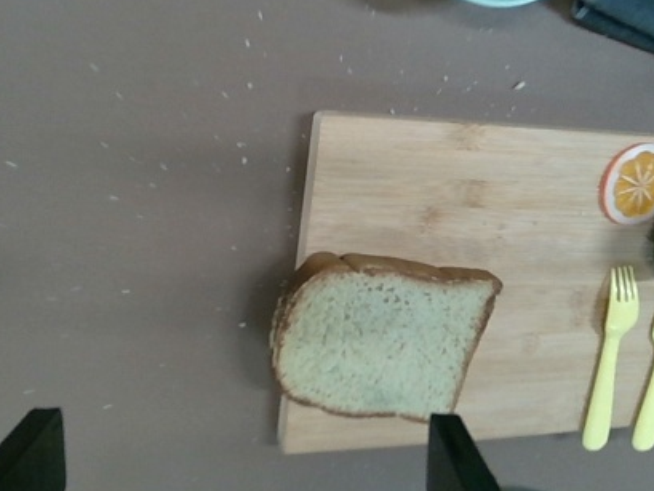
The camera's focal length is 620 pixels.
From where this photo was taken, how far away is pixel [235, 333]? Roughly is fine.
Approximately 16 inches.
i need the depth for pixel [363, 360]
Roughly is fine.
Approximately 16 inches.
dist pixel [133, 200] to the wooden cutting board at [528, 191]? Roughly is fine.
About 10 inches apart.
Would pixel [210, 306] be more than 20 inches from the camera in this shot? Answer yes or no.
no
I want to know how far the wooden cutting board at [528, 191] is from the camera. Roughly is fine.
Around 16 inches.
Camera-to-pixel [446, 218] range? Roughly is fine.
It's 16 inches away.
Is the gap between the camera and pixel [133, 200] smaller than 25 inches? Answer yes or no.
yes
